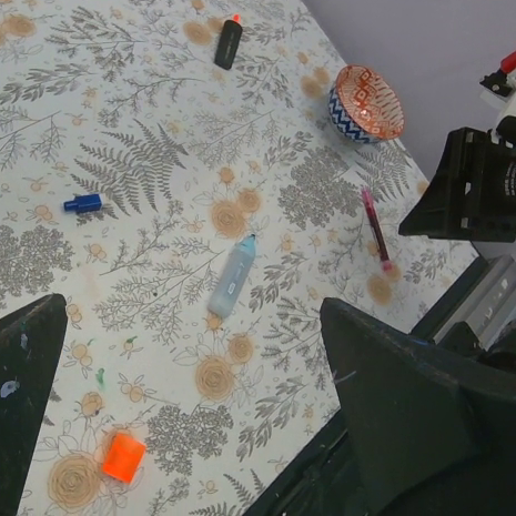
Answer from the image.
<question>What width must the gripper clear to close on the orange cap at pixel x=124, y=455, in millimeters?</question>
<answer>25</answer>
<question>Which one is deeper in the image, the patterned bowl at pixel x=364, y=104 or the orange cap at pixel x=124, y=455?</question>
<answer>patterned bowl</answer>
<question>Tell me how far it is between the light blue pen at pixel x=241, y=260 and the patterned bowl at pixel x=364, y=104. Answer in millimeters.</question>
<answer>343</answer>
